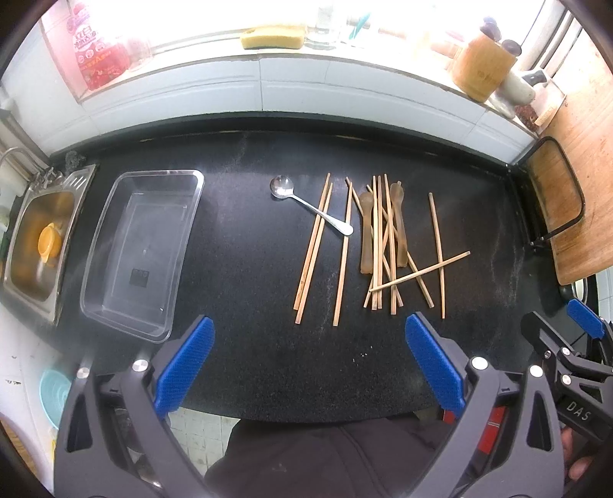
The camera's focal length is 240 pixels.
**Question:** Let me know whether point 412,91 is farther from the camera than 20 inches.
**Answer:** nope

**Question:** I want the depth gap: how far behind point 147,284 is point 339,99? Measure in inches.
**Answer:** 2.2

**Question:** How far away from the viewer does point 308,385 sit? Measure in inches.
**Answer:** 11.8

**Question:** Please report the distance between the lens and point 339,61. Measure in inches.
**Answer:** 11.7

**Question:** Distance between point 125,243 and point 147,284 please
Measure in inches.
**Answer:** 4.0

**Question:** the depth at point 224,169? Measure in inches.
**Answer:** 15.9

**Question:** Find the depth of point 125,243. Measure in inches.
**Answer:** 13.4

